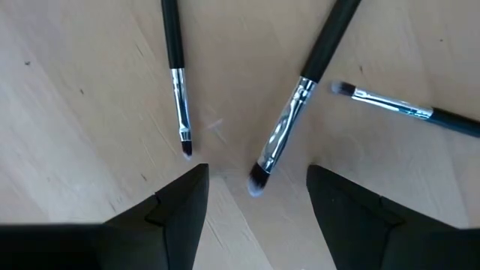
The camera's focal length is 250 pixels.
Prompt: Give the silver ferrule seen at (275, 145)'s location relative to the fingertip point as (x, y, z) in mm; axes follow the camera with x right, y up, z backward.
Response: (5, 14, 9)

